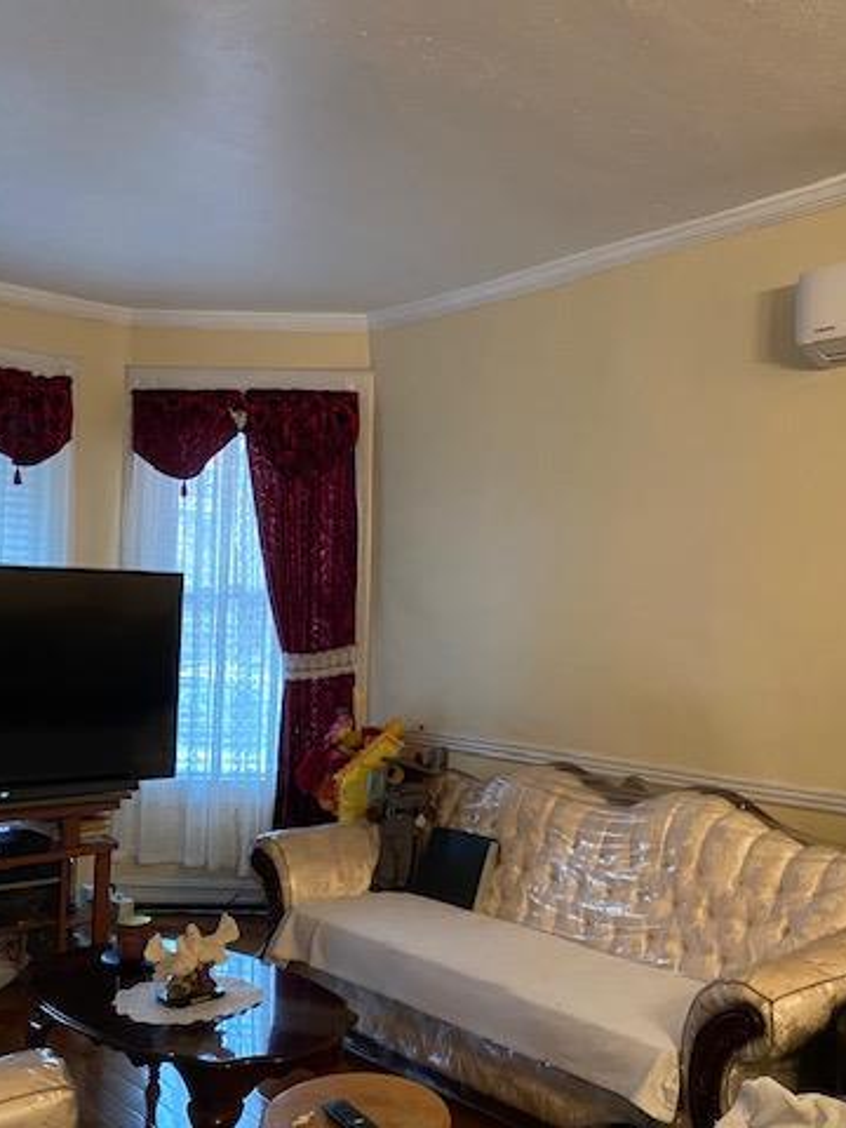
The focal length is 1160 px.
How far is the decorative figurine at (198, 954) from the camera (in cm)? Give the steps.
Edges: (146, 959), (239, 930)
True span ≈ 24.0 cm
Span in the image = √((239 − 146)² + (959 − 930)²) = 97 px
Distance from the camera = focal length × true span / span in the image = 1160 × 24.0 / 97 = 287.0 cm
